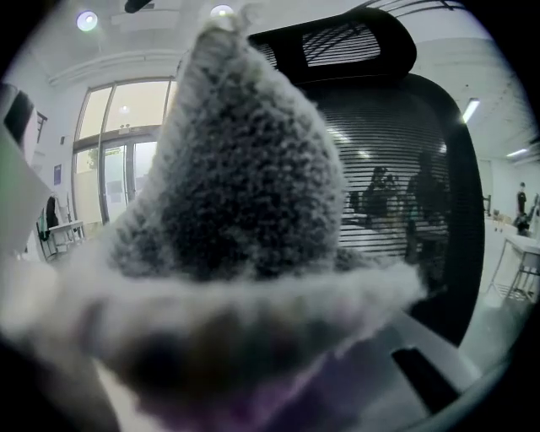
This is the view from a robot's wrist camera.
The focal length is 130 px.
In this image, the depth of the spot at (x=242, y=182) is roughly 63 mm.
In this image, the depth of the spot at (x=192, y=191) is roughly 63 mm.
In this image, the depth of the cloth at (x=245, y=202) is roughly 67 mm.
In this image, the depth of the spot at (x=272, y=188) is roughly 64 mm.
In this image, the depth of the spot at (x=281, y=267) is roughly 72 mm.
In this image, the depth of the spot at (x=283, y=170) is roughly 62 mm.
